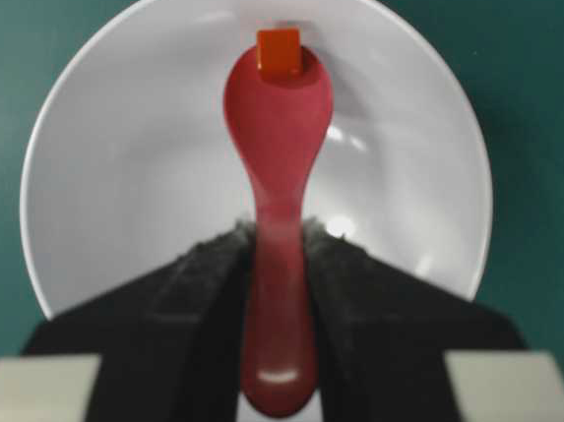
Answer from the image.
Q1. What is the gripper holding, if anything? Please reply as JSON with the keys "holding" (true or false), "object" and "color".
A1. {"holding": true, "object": "spoon", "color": "red"}

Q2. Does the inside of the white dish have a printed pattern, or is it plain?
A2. Plain, with shiny reflections

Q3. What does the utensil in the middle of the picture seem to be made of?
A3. Probably plastic

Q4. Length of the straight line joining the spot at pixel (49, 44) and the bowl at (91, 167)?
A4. A straight line from the spot at pixel (49, 44) to the bowl at (91, 167) would be 0.087 meters long.

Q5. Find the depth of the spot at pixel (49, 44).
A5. The spot at pixel (49, 44) has a depth from the camera of 0.289 meters.

